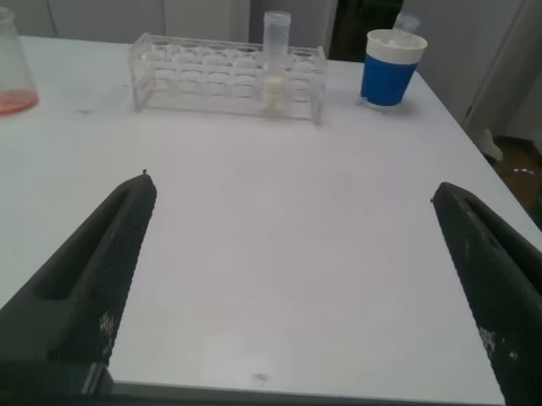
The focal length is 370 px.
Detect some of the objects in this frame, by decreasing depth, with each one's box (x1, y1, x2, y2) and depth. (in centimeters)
clear plastic test tube: [388, 11, 420, 47], 48.9 cm
clear test tube rack: [129, 33, 327, 124], 48.2 cm
blue paper cup: [360, 29, 427, 108], 47.2 cm
clear plastic test tube: [263, 11, 291, 108], 42.9 cm

